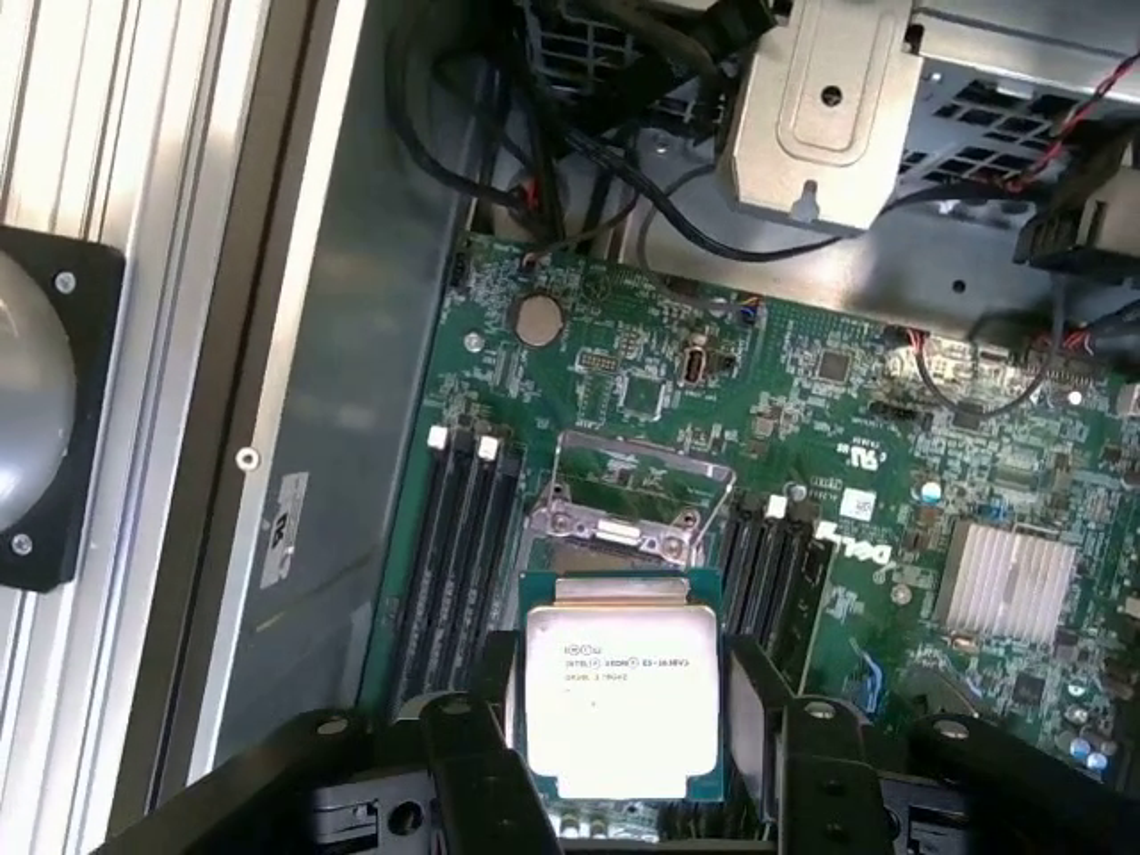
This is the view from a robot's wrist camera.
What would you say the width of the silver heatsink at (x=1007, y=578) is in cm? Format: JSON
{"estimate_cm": 4.7}
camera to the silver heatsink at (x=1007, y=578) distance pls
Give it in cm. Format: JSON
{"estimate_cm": 27.8}
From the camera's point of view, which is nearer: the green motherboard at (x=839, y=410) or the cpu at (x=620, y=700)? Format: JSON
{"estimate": "cpu"}
